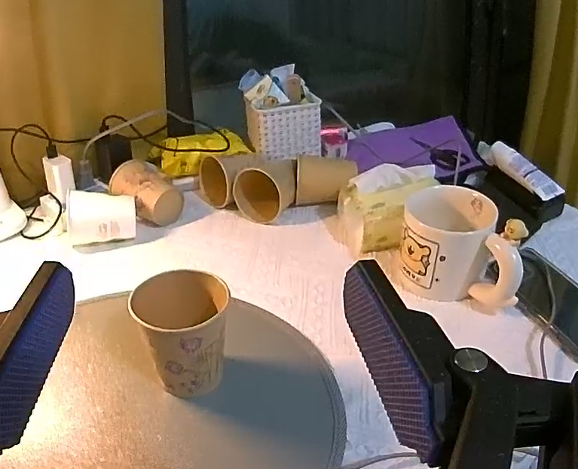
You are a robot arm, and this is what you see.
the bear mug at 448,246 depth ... 42 centimetres
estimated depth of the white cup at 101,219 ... 52 centimetres
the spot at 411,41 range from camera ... 111 centimetres
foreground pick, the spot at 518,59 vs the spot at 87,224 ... The spot at 87,224
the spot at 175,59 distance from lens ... 68 centimetres
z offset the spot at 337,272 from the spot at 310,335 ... 8 centimetres
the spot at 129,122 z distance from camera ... 62 centimetres
